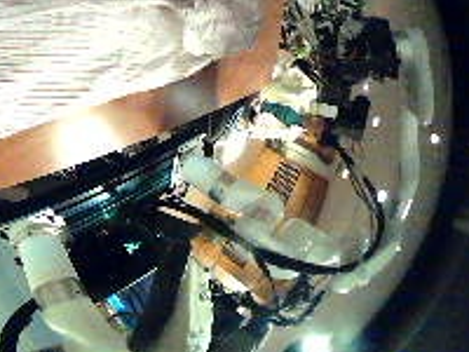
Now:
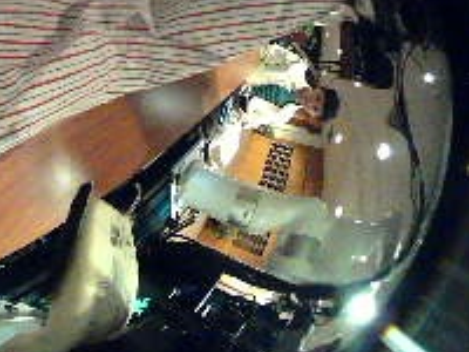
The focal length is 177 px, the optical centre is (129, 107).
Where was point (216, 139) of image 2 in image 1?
[222, 140]
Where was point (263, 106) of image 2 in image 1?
[272, 122]
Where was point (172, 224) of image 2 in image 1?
[169, 191]
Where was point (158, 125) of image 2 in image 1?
[171, 112]
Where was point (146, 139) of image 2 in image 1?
[160, 119]
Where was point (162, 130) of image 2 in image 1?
[174, 115]
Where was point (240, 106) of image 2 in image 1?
[249, 116]
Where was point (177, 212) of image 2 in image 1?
[175, 183]
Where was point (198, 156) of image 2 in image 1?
[198, 143]
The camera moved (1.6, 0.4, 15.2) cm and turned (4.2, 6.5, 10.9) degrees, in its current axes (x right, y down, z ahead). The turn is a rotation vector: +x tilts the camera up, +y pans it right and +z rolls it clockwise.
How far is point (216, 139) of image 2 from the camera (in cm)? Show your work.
In image 1: (222, 140)
Lens distortion: too large to triangulate
Depth ≈ 84.7 cm
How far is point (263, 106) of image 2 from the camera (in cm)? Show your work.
In image 1: (272, 122)
Lens distortion: too large to triangulate
Depth ≈ 94.4 cm
